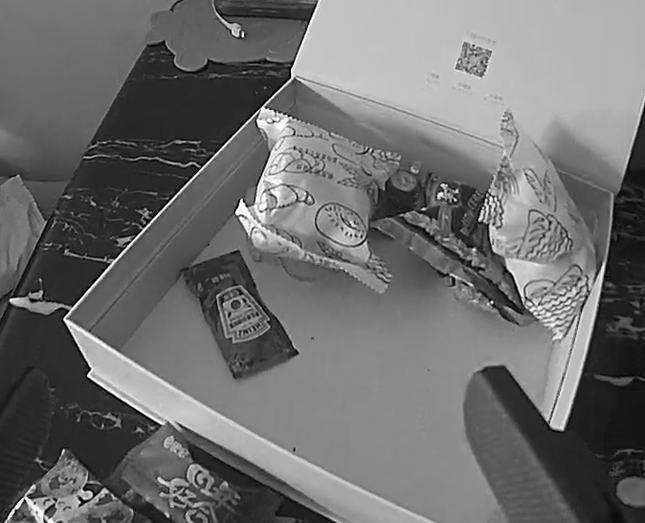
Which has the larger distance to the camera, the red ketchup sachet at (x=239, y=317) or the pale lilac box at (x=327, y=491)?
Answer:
red ketchup sachet
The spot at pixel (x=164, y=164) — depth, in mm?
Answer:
403
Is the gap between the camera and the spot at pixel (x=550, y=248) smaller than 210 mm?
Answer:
nope
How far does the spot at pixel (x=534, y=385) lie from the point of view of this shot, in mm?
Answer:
306
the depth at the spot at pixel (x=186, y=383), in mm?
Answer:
299
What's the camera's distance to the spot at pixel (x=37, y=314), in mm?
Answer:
321
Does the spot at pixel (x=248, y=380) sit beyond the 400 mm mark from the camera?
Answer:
nope
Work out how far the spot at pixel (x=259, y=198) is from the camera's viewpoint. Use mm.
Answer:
302
